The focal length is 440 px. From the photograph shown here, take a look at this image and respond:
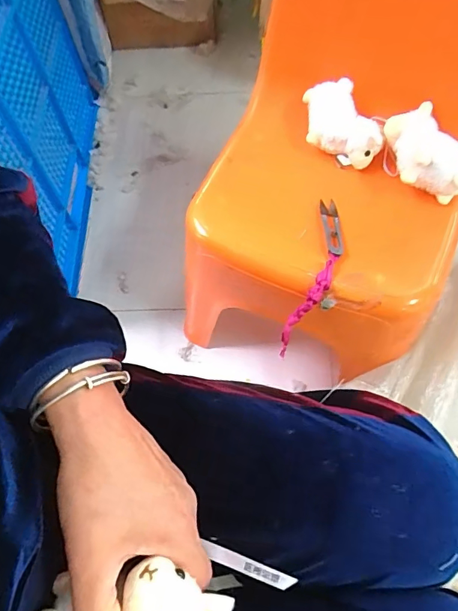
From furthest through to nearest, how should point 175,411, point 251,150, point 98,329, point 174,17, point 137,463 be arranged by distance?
1. point 174,17
2. point 251,150
3. point 175,411
4. point 98,329
5. point 137,463

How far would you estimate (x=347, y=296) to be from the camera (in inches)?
19.69

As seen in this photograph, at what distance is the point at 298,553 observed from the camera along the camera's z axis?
11.96 inches

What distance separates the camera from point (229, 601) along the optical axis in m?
0.27

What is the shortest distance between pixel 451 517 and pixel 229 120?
984 mm

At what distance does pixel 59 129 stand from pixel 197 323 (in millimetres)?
476

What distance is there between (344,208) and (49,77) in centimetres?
58.9

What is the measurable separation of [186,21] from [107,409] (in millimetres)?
1026

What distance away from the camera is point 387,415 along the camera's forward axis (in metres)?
0.34

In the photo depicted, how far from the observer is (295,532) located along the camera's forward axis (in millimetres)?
300

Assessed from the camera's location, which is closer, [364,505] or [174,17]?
[364,505]

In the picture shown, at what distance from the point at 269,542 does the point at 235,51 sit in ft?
3.79

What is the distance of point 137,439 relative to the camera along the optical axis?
0.916 feet

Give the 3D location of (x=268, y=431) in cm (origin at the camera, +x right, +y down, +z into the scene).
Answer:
(2.8, 9.1, 31.9)

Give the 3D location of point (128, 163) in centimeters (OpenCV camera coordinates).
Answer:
(-23.7, -33.3, 101.7)

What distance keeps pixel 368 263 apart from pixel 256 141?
22.7 centimetres

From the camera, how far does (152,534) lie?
0.830 ft

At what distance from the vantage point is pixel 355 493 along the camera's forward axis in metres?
0.29

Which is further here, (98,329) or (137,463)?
(98,329)

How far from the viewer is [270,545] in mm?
306

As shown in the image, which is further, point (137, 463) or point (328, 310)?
point (328, 310)

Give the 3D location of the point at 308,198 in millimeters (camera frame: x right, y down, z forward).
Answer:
(105, -141, 581)

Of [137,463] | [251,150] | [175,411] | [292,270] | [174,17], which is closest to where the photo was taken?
[137,463]
